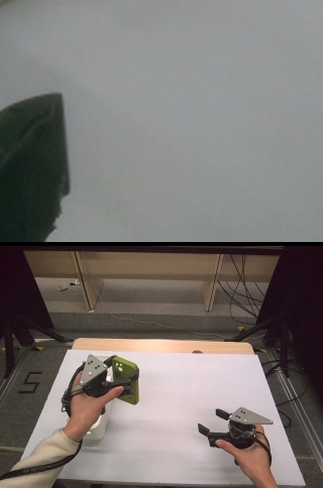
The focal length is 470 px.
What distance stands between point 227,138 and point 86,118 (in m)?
0.080

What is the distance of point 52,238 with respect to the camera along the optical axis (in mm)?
212

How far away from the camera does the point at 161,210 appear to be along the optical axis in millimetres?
211

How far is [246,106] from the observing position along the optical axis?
244 mm

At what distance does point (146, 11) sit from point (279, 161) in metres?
0.160

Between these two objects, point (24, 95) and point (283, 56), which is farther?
point (24, 95)

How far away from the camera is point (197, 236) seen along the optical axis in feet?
0.650

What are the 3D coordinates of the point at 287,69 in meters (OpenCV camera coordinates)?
(0.072, -0.029, 0.257)

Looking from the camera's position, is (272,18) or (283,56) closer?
(283,56)

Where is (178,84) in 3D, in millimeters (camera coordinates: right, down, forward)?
(10, -21, 266)

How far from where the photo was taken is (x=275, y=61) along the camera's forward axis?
26.5 centimetres

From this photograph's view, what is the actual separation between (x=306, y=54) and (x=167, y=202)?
4.81 inches

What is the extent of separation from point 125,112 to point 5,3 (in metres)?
0.174

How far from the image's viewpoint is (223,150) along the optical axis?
8.94 inches

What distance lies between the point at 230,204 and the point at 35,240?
132 millimetres

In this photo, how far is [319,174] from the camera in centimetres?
20.6

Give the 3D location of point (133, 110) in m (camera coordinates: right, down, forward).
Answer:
(-0.015, -0.006, 0.258)

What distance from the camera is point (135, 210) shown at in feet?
0.700

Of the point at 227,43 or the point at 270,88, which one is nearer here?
the point at 270,88

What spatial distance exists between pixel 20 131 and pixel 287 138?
165mm

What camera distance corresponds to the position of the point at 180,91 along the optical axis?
0.262 m
